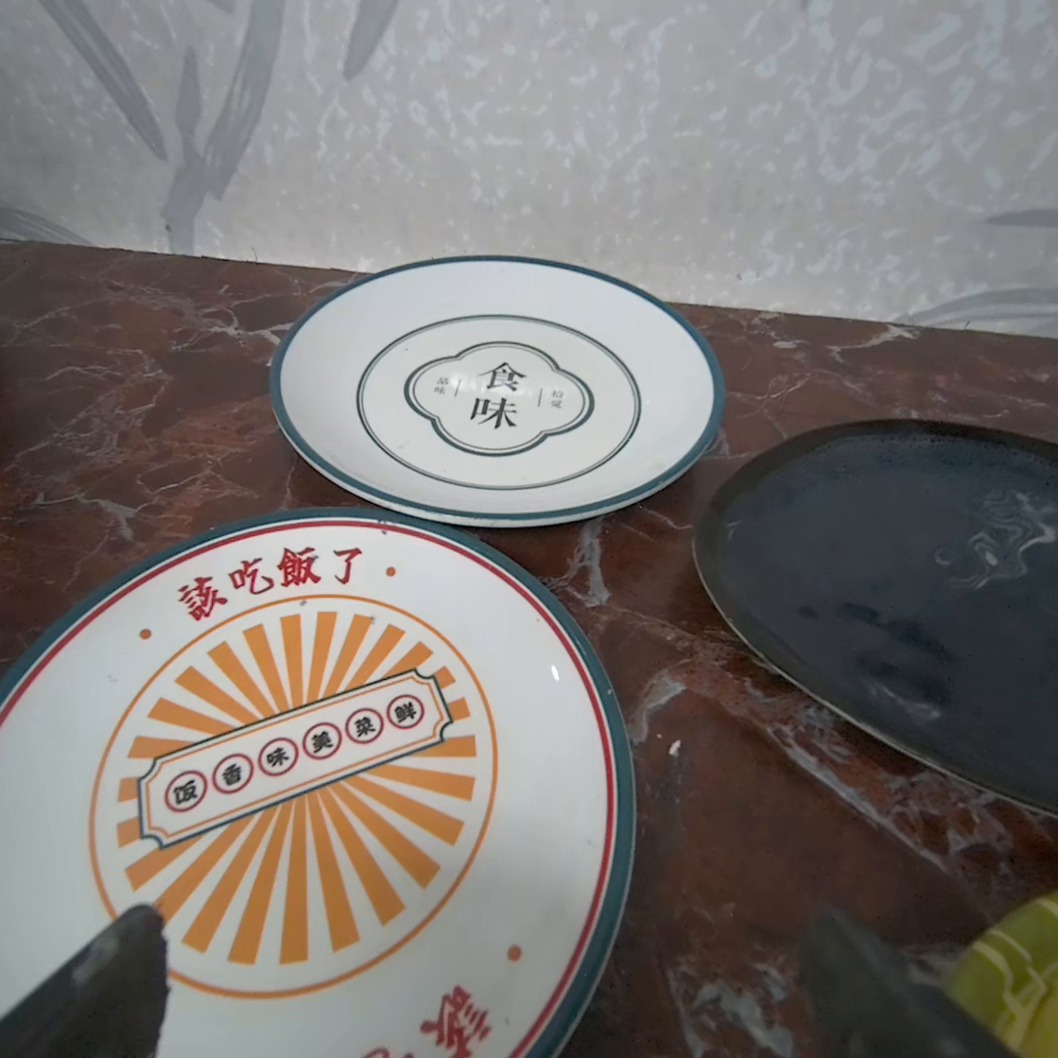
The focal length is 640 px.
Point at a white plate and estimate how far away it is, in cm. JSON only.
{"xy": [496, 391], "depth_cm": 30.8}
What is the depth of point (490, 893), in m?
0.159
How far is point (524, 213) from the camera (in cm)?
39.8
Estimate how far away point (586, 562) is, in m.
0.244
